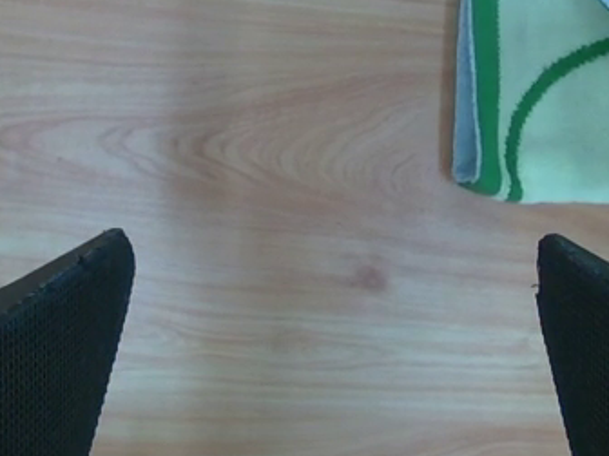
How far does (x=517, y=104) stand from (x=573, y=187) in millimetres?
48

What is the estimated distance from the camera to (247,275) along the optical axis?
322mm

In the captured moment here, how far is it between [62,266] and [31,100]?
199 millimetres

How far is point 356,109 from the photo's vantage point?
314 mm

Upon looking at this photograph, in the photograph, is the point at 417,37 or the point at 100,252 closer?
the point at 100,252

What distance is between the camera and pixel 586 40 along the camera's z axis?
311 mm

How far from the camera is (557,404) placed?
0.349 m

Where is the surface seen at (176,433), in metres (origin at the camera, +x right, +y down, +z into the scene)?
(-0.057, 0.092, 0.331)

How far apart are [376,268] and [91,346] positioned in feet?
0.689

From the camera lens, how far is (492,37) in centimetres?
30.3

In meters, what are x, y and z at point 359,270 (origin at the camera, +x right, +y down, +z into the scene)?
(0.026, 0.019, 0.327)

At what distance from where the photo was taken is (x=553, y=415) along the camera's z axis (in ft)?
1.147

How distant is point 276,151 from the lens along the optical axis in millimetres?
313

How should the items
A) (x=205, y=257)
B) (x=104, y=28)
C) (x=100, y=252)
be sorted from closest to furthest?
(x=100, y=252), (x=104, y=28), (x=205, y=257)

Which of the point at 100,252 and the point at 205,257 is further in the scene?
the point at 205,257

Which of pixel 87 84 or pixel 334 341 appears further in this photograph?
pixel 334 341

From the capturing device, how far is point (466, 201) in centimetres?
32.6

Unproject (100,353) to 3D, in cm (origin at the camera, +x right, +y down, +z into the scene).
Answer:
(-3.7, 2.3, 13.5)

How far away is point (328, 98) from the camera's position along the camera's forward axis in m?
0.312

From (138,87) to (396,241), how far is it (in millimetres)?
133

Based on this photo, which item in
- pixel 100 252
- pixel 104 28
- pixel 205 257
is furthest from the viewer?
pixel 205 257

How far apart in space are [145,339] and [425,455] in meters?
0.143

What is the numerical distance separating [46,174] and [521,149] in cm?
20.8
